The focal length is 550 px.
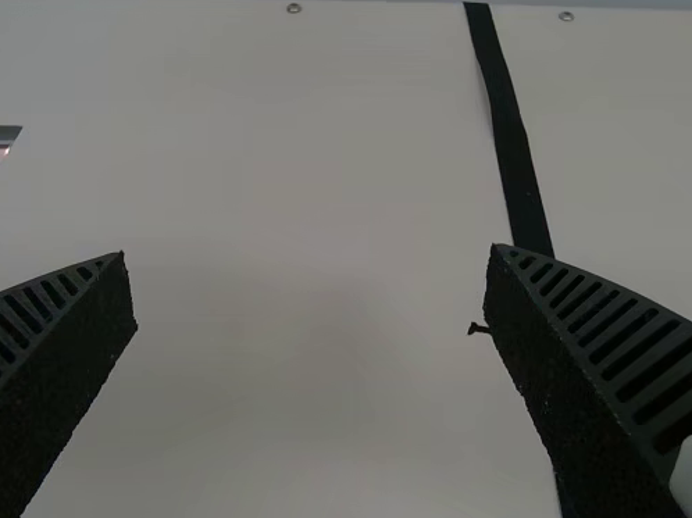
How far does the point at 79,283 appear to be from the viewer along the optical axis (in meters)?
0.104

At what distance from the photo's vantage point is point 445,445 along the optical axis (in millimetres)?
272

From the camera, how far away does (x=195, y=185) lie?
0.378 m

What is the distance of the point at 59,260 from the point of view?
33.9cm

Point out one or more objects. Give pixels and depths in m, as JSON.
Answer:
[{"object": "black strip", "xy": [507, 129], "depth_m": 0.416}]

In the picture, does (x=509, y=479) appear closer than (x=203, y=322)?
Yes

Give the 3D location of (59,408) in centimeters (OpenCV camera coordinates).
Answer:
(-4.9, 2.6, 9.2)

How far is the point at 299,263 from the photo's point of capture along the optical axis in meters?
0.339

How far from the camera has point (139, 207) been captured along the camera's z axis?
14.40 inches

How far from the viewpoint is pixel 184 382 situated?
0.291 m

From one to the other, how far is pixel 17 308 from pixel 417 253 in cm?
27.0

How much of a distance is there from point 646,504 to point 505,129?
0.381 meters

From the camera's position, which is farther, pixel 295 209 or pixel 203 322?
pixel 295 209

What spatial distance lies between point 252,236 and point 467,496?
197 millimetres

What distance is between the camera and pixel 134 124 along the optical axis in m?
0.417

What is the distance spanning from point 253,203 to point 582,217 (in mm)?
220

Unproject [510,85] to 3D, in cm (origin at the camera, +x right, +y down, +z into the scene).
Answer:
(13.5, -14.2, 44.9)

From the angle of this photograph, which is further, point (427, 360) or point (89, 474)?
point (427, 360)
